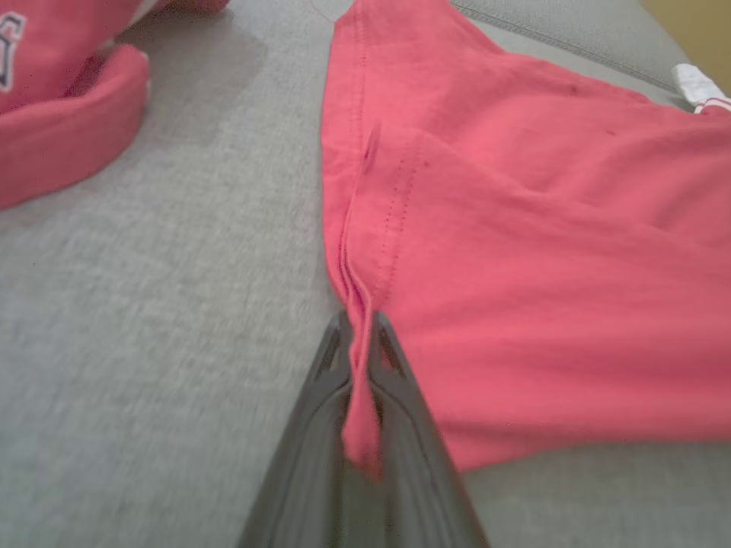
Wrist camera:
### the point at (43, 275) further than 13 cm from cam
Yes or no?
no

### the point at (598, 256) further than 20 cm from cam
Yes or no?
no

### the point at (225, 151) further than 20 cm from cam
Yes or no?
no

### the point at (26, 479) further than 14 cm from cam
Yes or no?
no

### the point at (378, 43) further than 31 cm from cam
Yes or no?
no

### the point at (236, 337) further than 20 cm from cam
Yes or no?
no

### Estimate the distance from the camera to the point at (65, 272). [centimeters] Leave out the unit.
9.7

